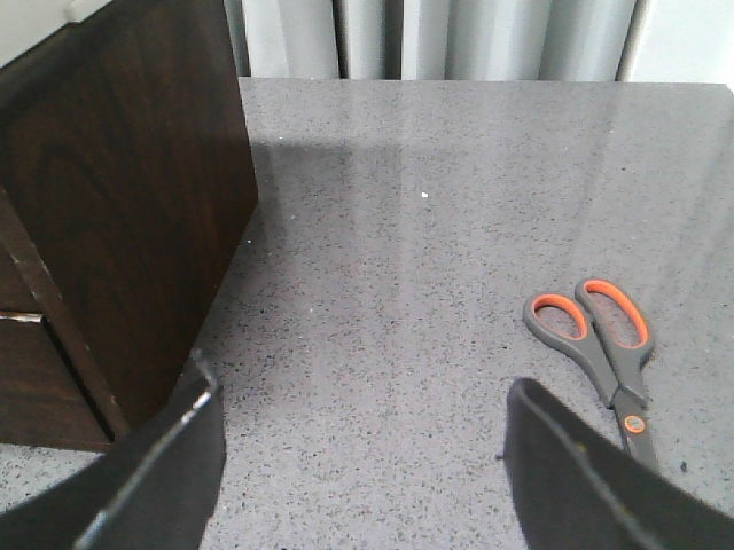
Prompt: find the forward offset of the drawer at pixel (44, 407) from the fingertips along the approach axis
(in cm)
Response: 14.6 cm

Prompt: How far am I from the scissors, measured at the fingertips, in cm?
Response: 27.7 cm

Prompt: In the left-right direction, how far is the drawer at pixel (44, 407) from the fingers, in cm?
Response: 16.3 cm to the left

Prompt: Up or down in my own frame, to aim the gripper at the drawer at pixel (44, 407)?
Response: down

